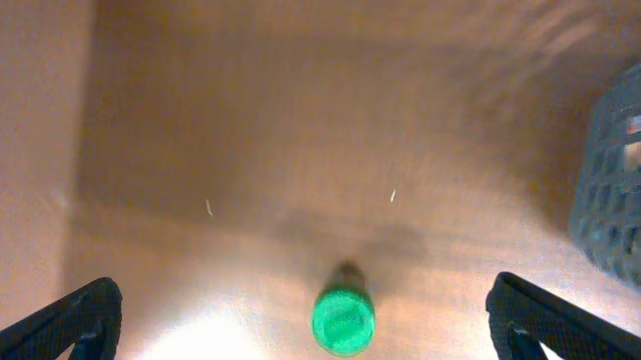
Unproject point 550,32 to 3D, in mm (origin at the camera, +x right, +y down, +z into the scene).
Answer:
(266, -174, 376)

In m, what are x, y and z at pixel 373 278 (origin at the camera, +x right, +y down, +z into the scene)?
(0.064, 0.123, 0.410)

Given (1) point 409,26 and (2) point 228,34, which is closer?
(1) point 409,26

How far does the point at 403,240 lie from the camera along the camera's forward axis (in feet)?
1.32

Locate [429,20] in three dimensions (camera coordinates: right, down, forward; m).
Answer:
(0.132, -0.198, 0.398)

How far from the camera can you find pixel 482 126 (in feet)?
1.27

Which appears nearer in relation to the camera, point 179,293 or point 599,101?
point 599,101

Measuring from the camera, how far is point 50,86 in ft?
1.59

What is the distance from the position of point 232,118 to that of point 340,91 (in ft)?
0.49

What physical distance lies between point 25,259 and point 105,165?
20.0cm

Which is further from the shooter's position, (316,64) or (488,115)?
(316,64)

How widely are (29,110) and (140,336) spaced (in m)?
0.38

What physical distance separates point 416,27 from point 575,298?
0.37 m

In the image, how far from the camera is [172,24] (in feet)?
1.49

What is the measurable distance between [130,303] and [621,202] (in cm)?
59.9

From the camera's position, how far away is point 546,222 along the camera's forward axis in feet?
1.24

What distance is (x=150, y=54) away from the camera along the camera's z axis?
0.46 meters

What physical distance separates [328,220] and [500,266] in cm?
21.4

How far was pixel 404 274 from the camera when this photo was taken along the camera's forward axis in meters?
0.40

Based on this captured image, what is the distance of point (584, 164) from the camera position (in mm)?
366

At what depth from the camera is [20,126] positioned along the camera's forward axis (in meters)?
0.49
